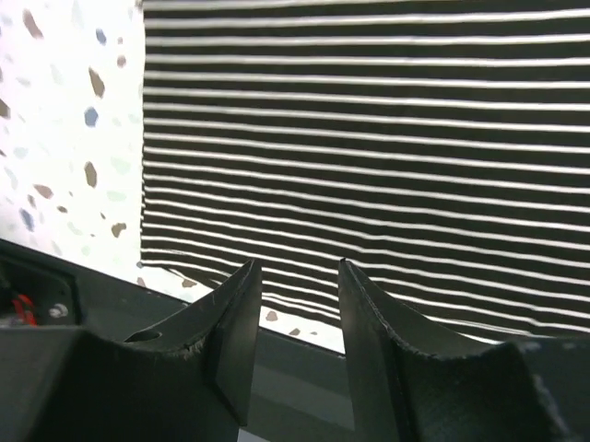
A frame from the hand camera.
How far is pixel [368, 64] from where the picture was taken? Roughly is fine. Judging by eye, pixel [368, 64] is 19 centimeters from the camera.
What distance is pixel [157, 23] from the camera at? Roughly is fine. The depth at pixel [157, 23] is 22 centimeters.
Give me the depth of pixel [59, 116]. Roughly is fine. From where the picture was taken, pixel [59, 116] is about 27 centimeters away.
Roughly how far is pixel [157, 23] from pixel [278, 132] in the actual scene? Roughly is fine. In the real scene, pixel [157, 23] and pixel [278, 132] are separated by 10 centimeters, point to point.
Which is nearer in depth, pixel [339, 15] or pixel [388, 359]? When pixel [339, 15] and pixel [388, 359] are compared by distance to the camera, the closer is pixel [388, 359].
What depth does the camera see pixel [278, 132] at? Roughly is fine. From the lens, pixel [278, 132] is about 22 centimeters away.
Work out how far pixel [29, 85] is from the camera's viewpoint. Roughly is fine. The range from the camera to pixel [29, 85] is 27 centimeters.
